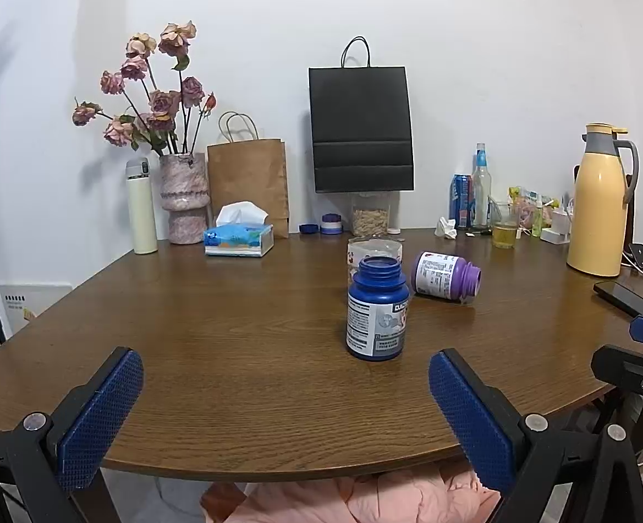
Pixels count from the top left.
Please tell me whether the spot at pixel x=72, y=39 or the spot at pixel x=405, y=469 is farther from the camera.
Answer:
My answer is the spot at pixel x=72, y=39.
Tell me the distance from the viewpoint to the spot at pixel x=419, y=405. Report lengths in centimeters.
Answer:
Approximately 26.8 cm.
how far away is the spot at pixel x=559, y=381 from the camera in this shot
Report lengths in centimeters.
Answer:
That's 26.9 cm.
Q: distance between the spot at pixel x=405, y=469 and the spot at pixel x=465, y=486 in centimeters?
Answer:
My estimate is 6.9 cm.
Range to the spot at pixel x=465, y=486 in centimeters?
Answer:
The depth is 26.3 cm.
